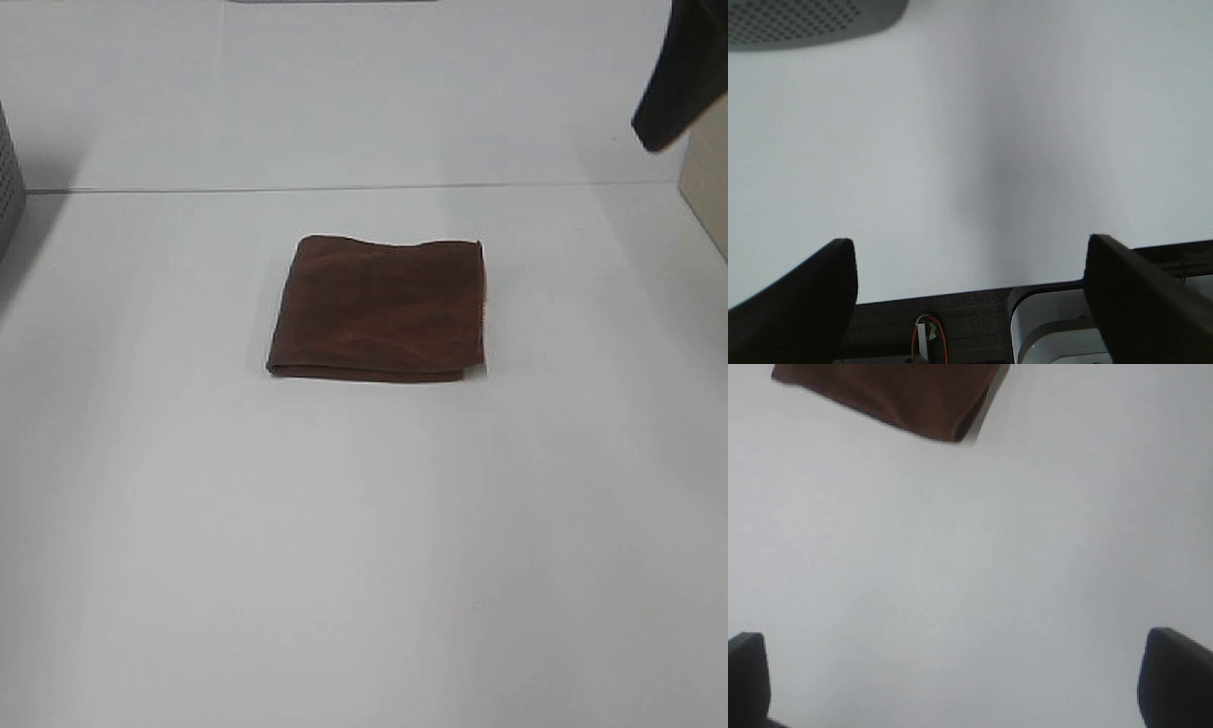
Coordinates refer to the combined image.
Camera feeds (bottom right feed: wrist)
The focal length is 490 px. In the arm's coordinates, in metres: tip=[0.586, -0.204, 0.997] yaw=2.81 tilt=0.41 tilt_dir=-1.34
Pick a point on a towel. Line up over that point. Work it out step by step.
Towel: pixel (896, 369)
Spot straight below the gripper: (1021, 577)
Gap right in the picture ≈ -0.095 m
Gap up in the picture ≈ 0.153 m
Picture right, in the arm's axes = (cos(yaw), sin(yaw)) = (cos(2.81), sin(2.81)) = (-0.946, 0.326)
Picture up, in the arm's axes = (-sin(yaw), cos(yaw)) = (-0.326, -0.946)
Move = gap right × picture right + gap up × picture up = -0.095 × (-0.946, 0.326) + 0.153 × (-0.326, -0.946) = (0.040, -0.176) m
Target = tip + move = (0.586, -0.204) + (0.040, -0.176) = (0.626, -0.380) m
Distance to move = √(0.040² + (-0.176)²) = 0.180 m
Lined up before the move (within 0.02 m)? 0.180 ≥ 0.02, so no
